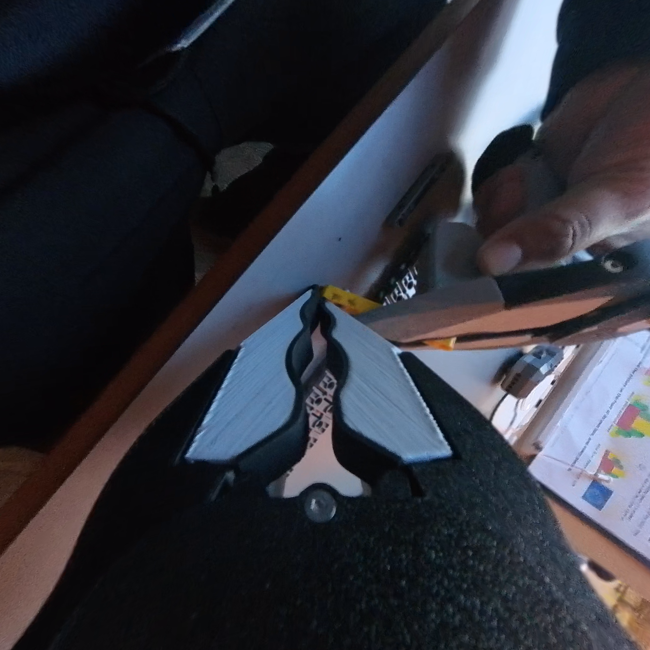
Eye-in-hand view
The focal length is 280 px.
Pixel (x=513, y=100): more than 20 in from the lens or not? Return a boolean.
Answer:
false
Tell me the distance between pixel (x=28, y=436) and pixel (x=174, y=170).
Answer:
about 7.2 in
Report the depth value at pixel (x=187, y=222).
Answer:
about 7.8 in
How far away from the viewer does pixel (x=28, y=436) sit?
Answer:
about 6.6 in
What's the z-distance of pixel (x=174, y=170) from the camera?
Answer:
about 6.7 in
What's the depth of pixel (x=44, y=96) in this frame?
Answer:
about 4.8 in
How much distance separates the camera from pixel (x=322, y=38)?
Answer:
about 7.4 in
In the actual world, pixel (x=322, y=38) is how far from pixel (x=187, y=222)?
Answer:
about 6.0 in
